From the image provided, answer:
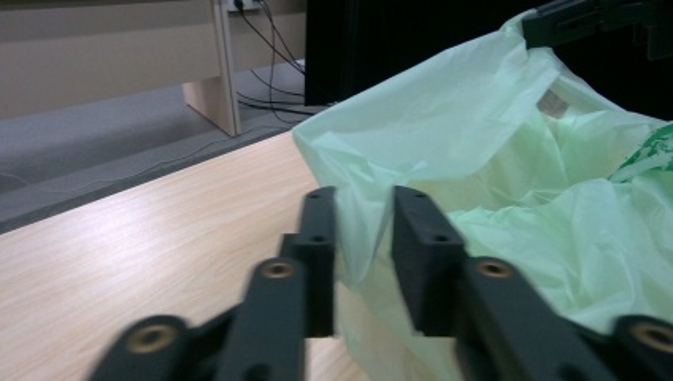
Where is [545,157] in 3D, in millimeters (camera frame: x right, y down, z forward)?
(132, -21, 215)

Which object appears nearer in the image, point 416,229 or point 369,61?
point 416,229

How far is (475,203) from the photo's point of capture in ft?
0.688

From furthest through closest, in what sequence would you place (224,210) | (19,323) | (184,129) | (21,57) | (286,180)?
(184,129) > (21,57) > (286,180) > (224,210) > (19,323)

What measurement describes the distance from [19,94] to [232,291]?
1.405 meters

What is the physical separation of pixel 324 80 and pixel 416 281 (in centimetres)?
166.9

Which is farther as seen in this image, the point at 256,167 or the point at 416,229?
the point at 256,167

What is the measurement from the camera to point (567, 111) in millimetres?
217

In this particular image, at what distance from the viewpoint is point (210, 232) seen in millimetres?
328

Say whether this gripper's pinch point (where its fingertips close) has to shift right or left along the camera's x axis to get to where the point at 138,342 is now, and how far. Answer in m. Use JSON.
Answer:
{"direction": "left", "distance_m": 0.042}

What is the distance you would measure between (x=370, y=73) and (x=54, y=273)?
1.484m

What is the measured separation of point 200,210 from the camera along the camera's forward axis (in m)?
0.353

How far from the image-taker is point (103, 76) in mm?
1306

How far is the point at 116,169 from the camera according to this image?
1507mm

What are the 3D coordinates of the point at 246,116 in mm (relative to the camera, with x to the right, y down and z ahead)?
(-506, -424, 1961)

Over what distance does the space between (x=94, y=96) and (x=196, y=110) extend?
72.2 centimetres

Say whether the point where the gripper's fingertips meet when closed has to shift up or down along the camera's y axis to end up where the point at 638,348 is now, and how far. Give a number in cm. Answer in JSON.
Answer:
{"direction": "down", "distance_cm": 1.8}

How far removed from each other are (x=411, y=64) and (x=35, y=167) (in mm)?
1675

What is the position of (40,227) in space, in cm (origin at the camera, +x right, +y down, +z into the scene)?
(-27.9, 3.5, 32.3)

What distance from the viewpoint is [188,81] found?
152.9cm

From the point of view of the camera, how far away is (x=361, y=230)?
0.116 m

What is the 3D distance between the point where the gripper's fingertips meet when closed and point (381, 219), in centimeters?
0.7

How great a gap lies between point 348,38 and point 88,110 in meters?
1.550

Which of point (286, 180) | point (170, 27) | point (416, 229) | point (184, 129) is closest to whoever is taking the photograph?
point (416, 229)

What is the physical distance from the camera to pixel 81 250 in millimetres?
303

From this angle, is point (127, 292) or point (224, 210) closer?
point (127, 292)

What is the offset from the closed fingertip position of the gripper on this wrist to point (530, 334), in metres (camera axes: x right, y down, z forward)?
(0.021, 0.015, -0.060)
